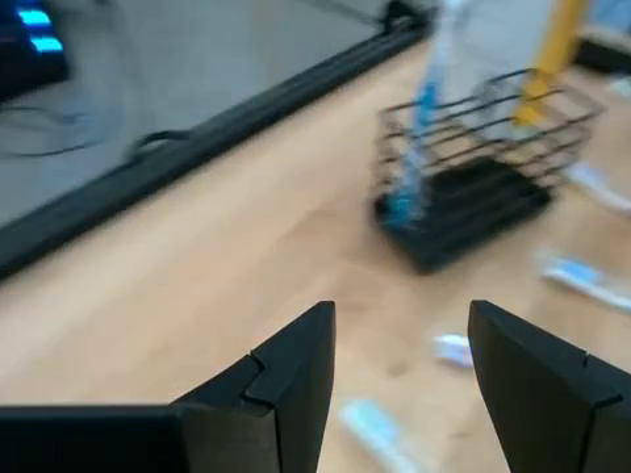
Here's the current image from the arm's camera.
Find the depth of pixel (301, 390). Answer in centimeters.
7.3
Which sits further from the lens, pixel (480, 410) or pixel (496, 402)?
pixel (480, 410)
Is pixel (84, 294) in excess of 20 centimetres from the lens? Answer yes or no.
Yes
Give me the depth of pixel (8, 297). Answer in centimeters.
30.6
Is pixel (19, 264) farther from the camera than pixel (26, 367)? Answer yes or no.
Yes
